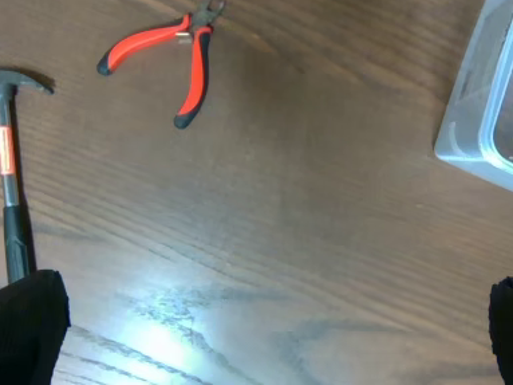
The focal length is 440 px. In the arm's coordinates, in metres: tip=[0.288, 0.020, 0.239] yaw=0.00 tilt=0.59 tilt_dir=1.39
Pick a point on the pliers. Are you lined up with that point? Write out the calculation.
Pliers: at (194, 23)
Spot straight below the gripper: (240, 225)
Gap right in the image ≈ -0.040 m
Gap up in the image ≈ 0.160 m
Image right, in the arm's axes = (cos(yaw), sin(yaw)) = (cos(0.00), sin(0.00)) = (1.000, 0.000)
Image up, in the arm's axes = (-sin(yaw), cos(yaw)) = (0.000, 1.000)
Move = gap right · image right + gap up · image up = -0.040 · (1.000, 0.000) + 0.160 · (0.000, 1.000) = (-0.040, 0.160) m
New position = tip + move = (0.288, 0.020) + (-0.040, 0.160) = (0.248, 0.180) m
Distance to move = √((-0.040)² + 0.160²) = 0.165 m
Lined up (within 0.02 m)? 0.165 ≥ 0.02, so no
